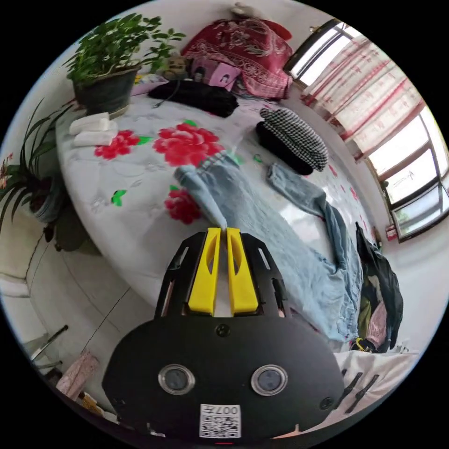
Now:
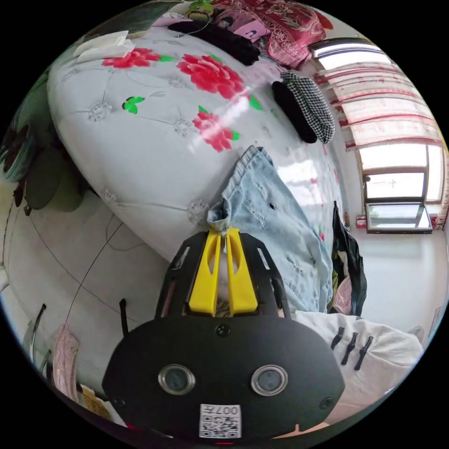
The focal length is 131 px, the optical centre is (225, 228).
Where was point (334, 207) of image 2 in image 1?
[356, 230]
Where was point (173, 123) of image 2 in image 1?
[148, 209]
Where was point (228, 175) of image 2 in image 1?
hidden
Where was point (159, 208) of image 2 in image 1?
[141, 277]
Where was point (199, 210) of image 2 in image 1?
hidden
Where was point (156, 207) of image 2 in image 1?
[139, 277]
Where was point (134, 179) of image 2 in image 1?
[124, 257]
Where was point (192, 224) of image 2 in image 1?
hidden
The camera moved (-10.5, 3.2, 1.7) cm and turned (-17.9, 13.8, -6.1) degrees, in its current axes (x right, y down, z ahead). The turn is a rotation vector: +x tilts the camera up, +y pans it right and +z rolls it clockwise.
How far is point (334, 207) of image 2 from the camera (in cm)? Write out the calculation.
In image 1: (356, 230)
Lens distortion: too large to triangulate
Depth by eye ≈ 83.7 cm
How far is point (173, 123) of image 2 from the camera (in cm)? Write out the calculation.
In image 1: (148, 209)
Lens distortion: too large to triangulate
Depth by eye ≈ 13.3 cm
